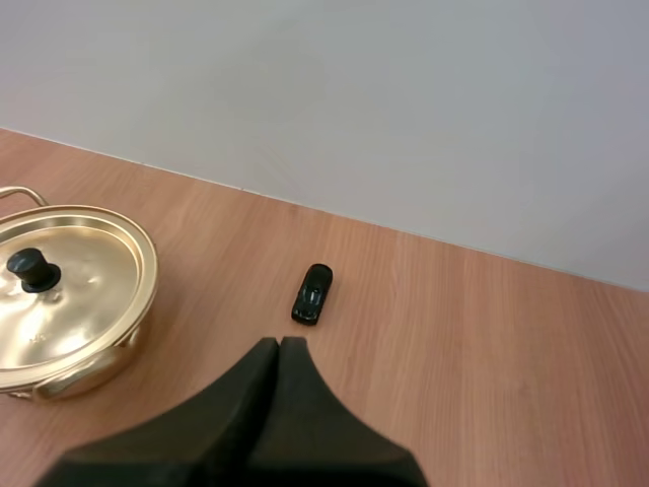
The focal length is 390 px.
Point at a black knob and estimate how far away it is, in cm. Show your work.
Pixel: (39, 276)
Edge pixels: (22, 281), (44, 259)
Apparent size = √((44 - 22)² + (281 - 259)²) = 31 px
Real size ≈ 2.1 cm
Depth = focal length · real size / apparent size = 390 · 2.1 / 31 = 26.4 cm
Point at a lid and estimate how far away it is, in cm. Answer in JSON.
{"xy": [79, 264], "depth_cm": 31.8}
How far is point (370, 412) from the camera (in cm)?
33.8
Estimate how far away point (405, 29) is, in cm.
32.1
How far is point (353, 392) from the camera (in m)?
0.348
